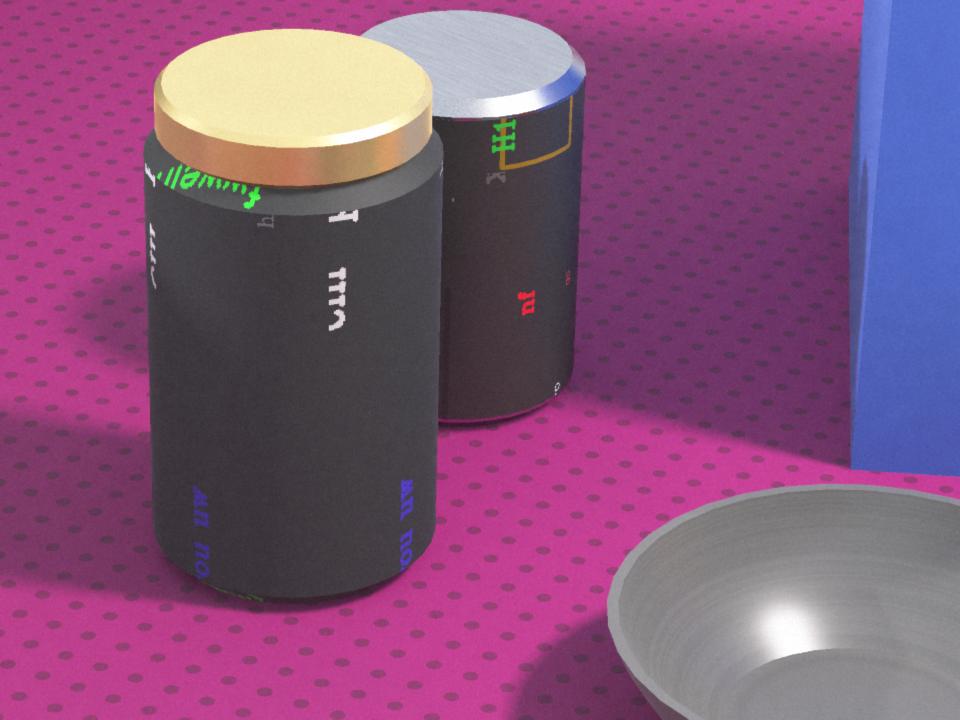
* **depth difference (point (133, 270) farther than the jar at pixel (293, 313)) (metres):** 0.23
* **distance camera to point (931, 440) (metres):** 1.02
* **point (732, 327) distance from lens (metres):** 1.11
* **point (527, 198) distance to camera (metres):** 1.01
* **point (320, 575) range from camera (metres):** 0.95
